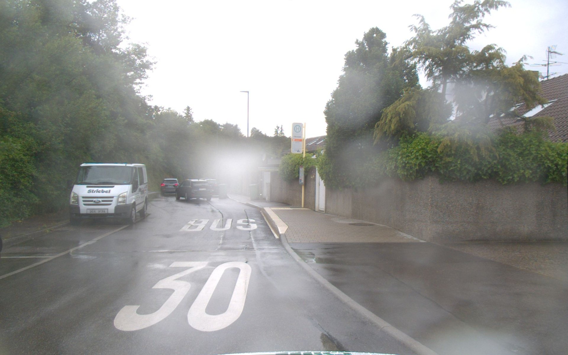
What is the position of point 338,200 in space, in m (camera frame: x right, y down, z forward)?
(1.83, 0.89, 17.48)

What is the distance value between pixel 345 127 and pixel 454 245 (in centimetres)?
497

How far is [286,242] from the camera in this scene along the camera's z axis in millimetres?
10882

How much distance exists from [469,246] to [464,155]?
1.97 m

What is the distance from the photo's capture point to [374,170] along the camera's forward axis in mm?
13931

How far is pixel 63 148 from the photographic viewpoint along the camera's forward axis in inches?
695

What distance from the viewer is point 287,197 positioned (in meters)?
25.4

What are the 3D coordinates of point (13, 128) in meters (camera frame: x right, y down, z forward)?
(-9.43, -1.49, 16.34)

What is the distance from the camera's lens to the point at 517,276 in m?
7.45

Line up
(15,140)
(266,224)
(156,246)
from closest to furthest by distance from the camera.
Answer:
(156,246), (266,224), (15,140)

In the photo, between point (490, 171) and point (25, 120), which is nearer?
point (490, 171)

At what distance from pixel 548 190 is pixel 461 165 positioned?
8.41 ft

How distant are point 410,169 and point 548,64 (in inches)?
764

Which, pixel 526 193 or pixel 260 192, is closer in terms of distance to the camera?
pixel 526 193

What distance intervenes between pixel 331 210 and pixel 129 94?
17186 mm

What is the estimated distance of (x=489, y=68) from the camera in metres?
11.6

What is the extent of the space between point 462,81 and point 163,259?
28.4 feet

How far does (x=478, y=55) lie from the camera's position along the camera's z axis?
38.4ft

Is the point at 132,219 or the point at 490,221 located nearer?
the point at 490,221

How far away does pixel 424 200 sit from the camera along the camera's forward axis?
1155cm

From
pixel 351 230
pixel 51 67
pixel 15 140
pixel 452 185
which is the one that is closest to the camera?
pixel 452 185

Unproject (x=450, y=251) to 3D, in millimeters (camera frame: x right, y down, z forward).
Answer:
(3746, 1687, 11048)

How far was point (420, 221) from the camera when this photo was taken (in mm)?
11723
